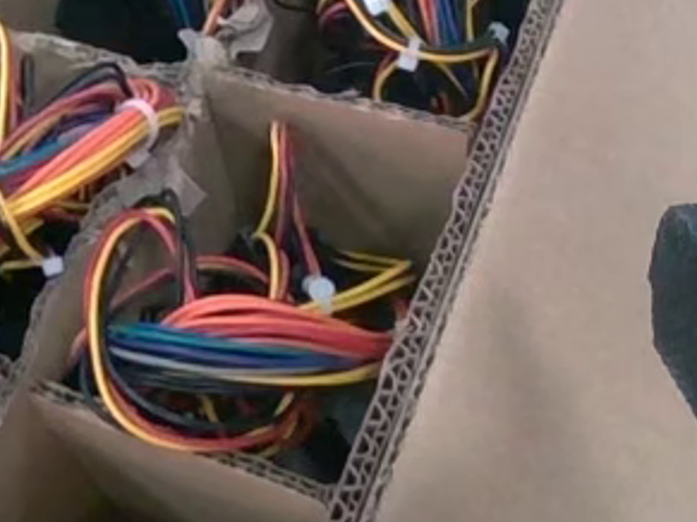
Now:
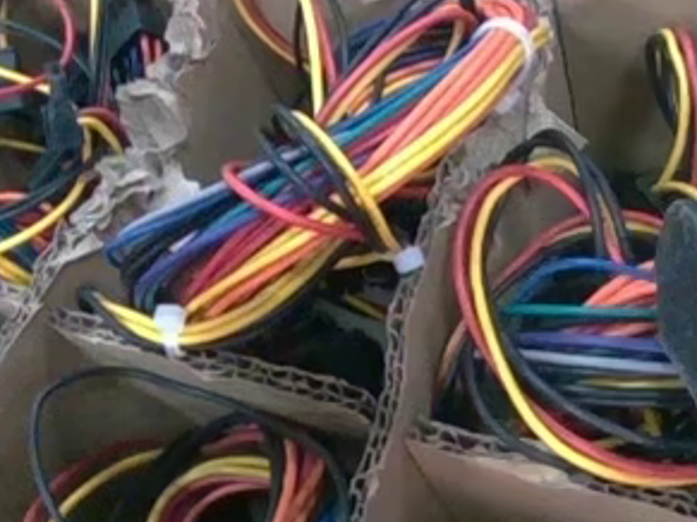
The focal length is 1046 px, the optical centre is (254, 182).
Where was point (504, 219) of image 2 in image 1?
[137, 246]
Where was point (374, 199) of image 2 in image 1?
[16, 220]
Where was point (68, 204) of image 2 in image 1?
out of view
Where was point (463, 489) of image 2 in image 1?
[69, 436]
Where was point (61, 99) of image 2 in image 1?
out of view
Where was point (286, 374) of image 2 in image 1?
out of view
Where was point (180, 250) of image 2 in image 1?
out of view
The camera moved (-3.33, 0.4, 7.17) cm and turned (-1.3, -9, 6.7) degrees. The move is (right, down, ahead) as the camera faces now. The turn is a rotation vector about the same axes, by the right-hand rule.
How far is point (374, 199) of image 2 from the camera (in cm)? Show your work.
In image 1: (16, 220)
Lens distortion: small
With the camera's turn undone = (16, 220) rotated by (1.3, 9, -6.7) degrees = (188, 213)
Shift in x = 188 − 374 = -186 px
Pixels from centre = 188 − 254 = -66 px
Depth = (focal length × move right − pixels from centre × move ahead) / shift = (1046 × (-3.33) − (-66) × 7.17) / (-186) = (-3483.18 − (-473.22)) / (-186) = -3009.96 / (-186) = 16.2 cm
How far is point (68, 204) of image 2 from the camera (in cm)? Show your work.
In image 1: out of view, so can't triangulate
Depth ≈ 22.3 cm
